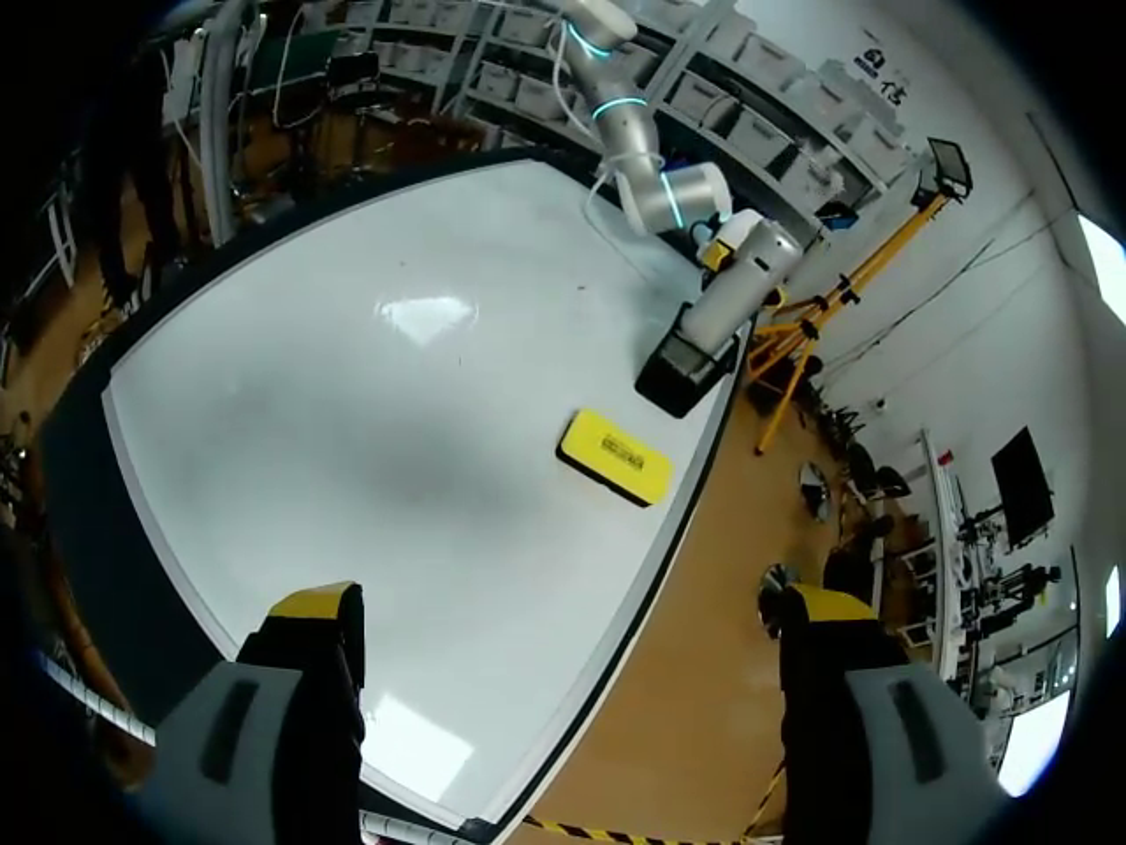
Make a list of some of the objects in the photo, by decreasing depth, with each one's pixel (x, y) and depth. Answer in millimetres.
1. yellow tripod: [773, 342]; 1794 mm
2. grey storage bin: [491, 134]; 1707 mm
3. grey storage bin: [810, 183]; 1173 mm
4. yellow whiteboard eraser: [592, 444]; 335 mm

